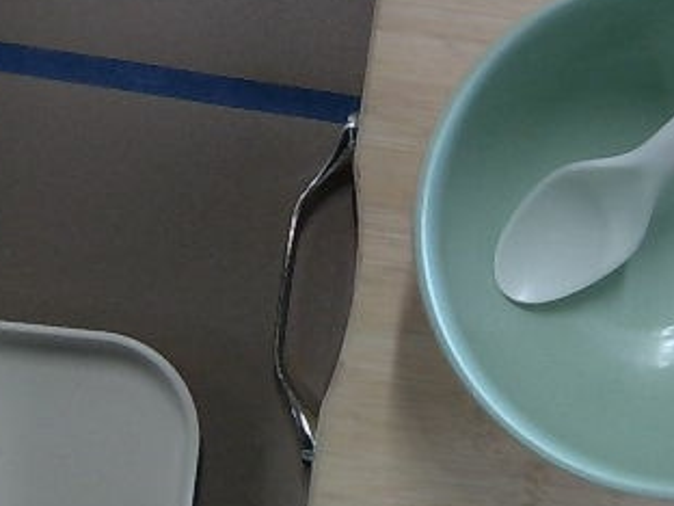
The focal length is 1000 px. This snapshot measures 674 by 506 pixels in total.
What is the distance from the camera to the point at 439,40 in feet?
1.057

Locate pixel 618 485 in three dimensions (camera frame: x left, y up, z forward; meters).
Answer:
(-0.071, -0.059, 0.247)

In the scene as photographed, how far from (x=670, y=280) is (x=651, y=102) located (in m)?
0.054

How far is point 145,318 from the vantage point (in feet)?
1.121

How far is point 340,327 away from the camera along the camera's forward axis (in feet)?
1.108

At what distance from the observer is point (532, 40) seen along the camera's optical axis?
0.258m

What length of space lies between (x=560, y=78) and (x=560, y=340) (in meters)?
0.077

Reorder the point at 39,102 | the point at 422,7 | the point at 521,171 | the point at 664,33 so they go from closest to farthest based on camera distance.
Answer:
the point at 664,33 → the point at 521,171 → the point at 422,7 → the point at 39,102

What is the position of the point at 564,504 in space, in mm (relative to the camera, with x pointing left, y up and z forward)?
(-74, -81, 319)

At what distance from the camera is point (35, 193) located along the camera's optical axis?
0.344 m

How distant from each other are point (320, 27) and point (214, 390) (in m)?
0.127

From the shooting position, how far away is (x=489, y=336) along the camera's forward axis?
0.280 metres

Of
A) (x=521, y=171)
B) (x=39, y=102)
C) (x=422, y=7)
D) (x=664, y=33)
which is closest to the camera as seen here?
(x=664, y=33)

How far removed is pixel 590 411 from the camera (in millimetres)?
278

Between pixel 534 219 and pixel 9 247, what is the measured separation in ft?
0.577

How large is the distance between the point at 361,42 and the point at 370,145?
39 mm

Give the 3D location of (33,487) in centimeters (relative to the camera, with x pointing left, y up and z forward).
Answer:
(10.0, -7.8, 34.1)

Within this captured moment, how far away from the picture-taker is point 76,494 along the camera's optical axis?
0.341 metres

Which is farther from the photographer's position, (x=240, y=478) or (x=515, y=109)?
(x=240, y=478)

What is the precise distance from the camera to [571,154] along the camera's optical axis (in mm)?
296

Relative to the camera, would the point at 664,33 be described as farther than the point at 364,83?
No

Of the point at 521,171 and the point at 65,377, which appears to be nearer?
the point at 521,171

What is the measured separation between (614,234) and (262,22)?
0.459ft
